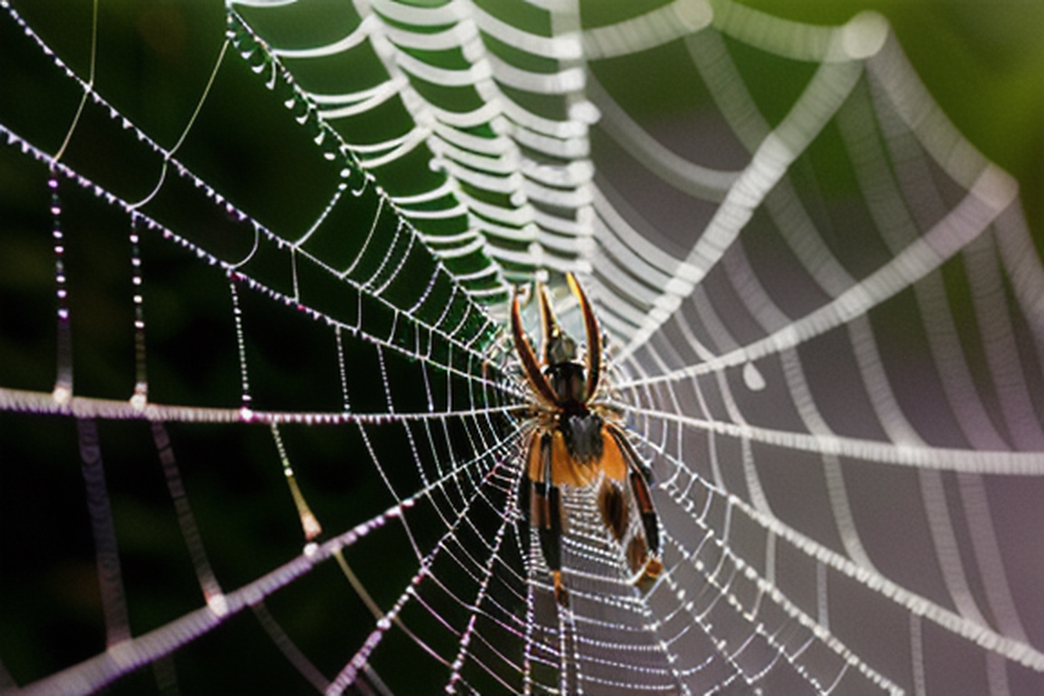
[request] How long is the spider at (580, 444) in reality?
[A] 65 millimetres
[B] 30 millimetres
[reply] B
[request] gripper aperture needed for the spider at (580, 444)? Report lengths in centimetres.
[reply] 1.0 centimetres
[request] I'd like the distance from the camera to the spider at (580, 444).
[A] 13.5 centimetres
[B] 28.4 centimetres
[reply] A
